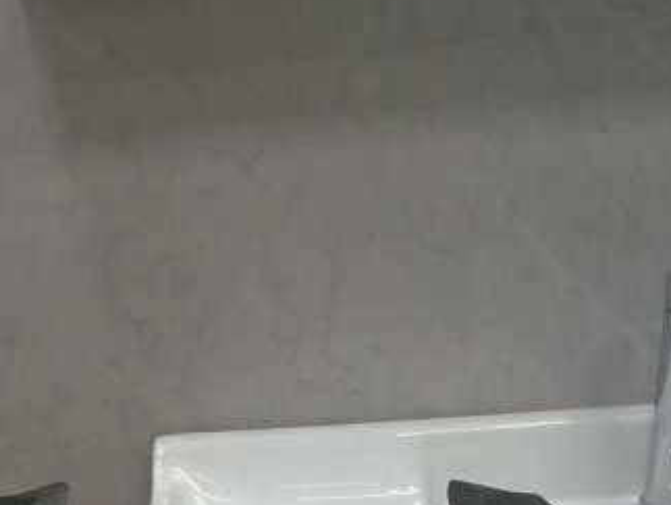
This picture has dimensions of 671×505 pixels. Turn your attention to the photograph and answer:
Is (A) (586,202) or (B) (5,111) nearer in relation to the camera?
(B) (5,111)

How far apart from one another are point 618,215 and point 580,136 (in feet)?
0.225

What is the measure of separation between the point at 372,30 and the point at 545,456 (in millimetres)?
355

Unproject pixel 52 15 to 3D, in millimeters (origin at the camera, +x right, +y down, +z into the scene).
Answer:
(-210, -176, 597)

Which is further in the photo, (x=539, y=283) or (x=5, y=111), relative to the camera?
(x=539, y=283)

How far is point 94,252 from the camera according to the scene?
626 mm

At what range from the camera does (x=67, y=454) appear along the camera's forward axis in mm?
648

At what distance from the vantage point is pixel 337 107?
631mm

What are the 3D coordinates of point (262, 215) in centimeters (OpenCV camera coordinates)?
(-5.7, -2.9, 63.7)

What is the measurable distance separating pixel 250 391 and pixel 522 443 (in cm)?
21.8

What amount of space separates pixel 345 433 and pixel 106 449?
197 mm

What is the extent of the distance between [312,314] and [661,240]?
276 mm

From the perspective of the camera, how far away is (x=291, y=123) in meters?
0.629

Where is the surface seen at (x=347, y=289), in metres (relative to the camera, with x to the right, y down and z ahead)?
(0.008, 0.030, 0.653)

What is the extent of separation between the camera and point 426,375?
672 millimetres

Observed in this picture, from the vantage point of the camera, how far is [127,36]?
0.605m

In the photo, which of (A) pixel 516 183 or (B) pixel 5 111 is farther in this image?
(A) pixel 516 183

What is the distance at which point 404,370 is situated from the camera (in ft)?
2.194

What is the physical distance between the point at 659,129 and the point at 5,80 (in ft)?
1.624

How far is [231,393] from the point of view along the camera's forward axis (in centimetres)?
65.5

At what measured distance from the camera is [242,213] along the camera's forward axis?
63.4 cm
